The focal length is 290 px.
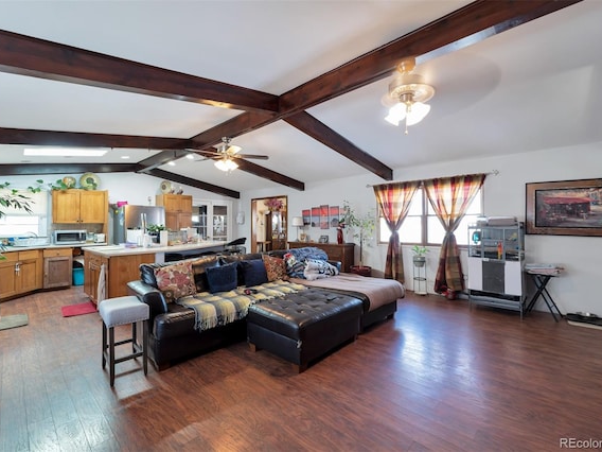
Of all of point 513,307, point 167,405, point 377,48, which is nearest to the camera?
point 167,405

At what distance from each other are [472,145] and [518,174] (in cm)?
87

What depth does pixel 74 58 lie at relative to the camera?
2.21 meters

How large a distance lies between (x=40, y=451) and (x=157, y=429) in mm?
648

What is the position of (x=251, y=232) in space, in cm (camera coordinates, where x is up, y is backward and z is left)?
(-21, -936, 160)

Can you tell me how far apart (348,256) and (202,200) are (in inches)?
201

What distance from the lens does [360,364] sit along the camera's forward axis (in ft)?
9.48

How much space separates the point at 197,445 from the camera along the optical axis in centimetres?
180

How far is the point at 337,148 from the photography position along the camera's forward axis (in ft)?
15.9

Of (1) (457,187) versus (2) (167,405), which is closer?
(2) (167,405)

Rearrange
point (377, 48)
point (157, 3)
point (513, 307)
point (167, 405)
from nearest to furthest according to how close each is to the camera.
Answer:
point (157, 3)
point (167, 405)
point (377, 48)
point (513, 307)

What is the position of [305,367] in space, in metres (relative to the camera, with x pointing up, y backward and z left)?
(-1.33, -2.76, -0.04)

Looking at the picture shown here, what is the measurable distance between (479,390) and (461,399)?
237 millimetres

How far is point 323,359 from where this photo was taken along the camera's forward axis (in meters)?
3.00

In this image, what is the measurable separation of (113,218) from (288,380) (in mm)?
6743

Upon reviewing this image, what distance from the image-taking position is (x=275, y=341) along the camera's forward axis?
288cm

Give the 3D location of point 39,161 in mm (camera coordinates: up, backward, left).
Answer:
(1299, -5690, 5277)

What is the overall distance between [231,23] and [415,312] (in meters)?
4.34

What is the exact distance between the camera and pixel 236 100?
3.21 metres

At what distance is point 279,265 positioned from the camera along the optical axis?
14.6 ft

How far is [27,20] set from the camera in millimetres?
1869

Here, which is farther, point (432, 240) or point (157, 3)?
point (432, 240)

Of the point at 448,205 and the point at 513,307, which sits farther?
the point at 448,205
